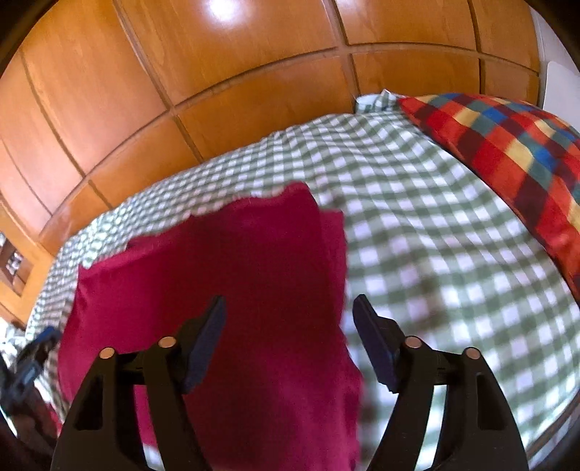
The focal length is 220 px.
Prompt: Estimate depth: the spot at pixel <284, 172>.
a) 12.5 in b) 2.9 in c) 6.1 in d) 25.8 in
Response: a)

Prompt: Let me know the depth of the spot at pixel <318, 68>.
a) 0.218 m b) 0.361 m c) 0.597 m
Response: b)

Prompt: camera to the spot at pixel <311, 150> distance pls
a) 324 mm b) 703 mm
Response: a)

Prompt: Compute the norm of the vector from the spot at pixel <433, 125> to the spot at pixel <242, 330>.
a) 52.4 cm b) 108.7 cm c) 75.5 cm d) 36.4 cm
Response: d)

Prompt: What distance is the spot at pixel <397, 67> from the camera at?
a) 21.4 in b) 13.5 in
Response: b)

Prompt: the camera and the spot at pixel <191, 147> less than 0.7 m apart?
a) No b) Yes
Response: b)

